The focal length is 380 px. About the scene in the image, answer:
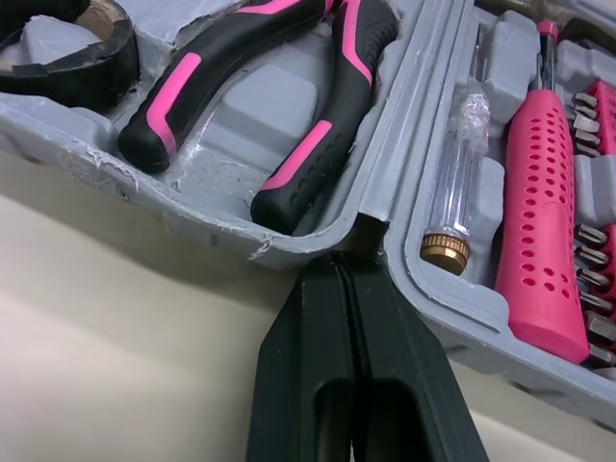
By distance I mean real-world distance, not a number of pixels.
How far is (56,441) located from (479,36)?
198 millimetres

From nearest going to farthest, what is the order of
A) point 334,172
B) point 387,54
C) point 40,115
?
point 40,115, point 334,172, point 387,54

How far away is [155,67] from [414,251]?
88 millimetres

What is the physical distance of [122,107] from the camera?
105 millimetres

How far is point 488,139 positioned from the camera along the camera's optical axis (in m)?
0.14

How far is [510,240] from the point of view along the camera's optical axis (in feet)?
0.35

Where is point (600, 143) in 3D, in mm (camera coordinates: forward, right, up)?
(138, 111, 33)

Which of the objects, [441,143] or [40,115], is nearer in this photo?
[40,115]

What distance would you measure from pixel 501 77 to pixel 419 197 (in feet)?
0.27

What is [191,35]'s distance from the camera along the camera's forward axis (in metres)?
0.11

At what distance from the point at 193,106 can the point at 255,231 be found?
0.04 meters

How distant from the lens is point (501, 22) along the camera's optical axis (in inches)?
6.28

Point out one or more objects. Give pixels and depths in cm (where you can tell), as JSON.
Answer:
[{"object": "tape roll", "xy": [67, 59], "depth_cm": 8.9}, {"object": "pliers", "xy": [346, 106], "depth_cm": 10.6}, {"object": "pink perforated handle", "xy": [544, 211], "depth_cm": 11.3}, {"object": "clear-handled screwdriver", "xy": [459, 164]}]

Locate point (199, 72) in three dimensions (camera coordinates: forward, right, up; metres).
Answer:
(0.100, -0.027, 0.042)

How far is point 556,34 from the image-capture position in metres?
0.17

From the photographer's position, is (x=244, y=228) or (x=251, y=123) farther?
(x=251, y=123)

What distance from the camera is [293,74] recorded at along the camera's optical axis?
0.13 m

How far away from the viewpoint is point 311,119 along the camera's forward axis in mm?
116
